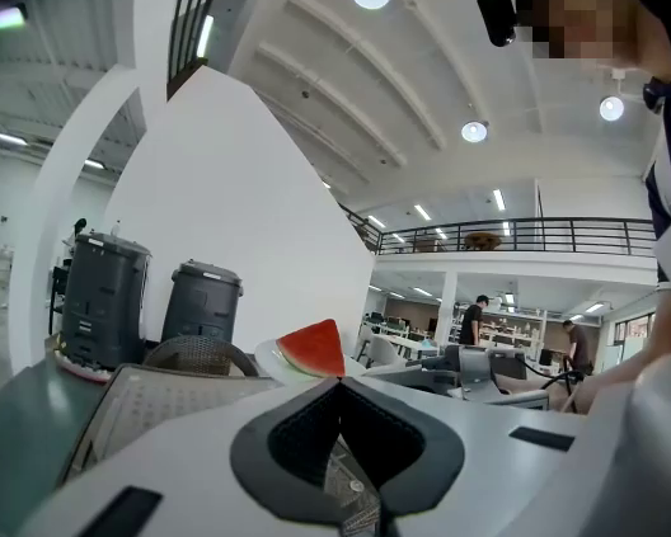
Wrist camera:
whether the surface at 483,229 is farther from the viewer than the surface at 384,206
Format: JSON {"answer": false}
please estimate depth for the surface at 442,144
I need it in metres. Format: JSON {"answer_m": 4.70}
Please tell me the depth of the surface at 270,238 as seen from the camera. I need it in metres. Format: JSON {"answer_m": 2.34}
